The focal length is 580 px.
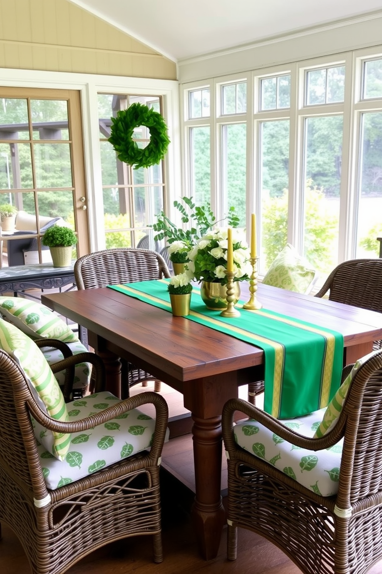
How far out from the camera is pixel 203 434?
212 cm

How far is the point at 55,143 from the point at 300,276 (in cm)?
307

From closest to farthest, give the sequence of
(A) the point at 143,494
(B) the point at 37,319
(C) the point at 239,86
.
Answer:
1. (A) the point at 143,494
2. (B) the point at 37,319
3. (C) the point at 239,86

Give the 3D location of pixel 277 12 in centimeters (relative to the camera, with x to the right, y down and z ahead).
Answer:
(65, -206, 436)

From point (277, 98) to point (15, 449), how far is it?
3.90 metres

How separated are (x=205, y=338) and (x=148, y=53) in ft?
14.0

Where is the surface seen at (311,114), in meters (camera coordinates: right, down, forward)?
(0.94, -1.35, 4.54)

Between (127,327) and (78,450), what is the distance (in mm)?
617

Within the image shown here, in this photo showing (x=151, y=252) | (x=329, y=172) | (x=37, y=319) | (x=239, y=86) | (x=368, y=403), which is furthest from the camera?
(x=239, y=86)

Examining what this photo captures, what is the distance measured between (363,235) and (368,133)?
73 cm

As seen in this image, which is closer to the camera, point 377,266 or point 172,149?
point 377,266

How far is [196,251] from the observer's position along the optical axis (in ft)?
8.24

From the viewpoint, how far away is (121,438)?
80.3 inches

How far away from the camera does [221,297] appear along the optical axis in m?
2.58

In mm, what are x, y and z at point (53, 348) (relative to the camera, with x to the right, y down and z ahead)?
(-739, 328, 3104)

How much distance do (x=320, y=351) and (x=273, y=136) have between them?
10.7ft

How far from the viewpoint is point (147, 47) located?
18.5 ft

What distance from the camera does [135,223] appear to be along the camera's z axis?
234 inches

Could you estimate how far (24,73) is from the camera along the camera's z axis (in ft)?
16.5

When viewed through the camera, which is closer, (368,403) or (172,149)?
(368,403)

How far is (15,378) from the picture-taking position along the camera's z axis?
1.67 meters

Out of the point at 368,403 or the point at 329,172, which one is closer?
the point at 368,403

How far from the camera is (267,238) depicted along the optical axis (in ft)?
17.2
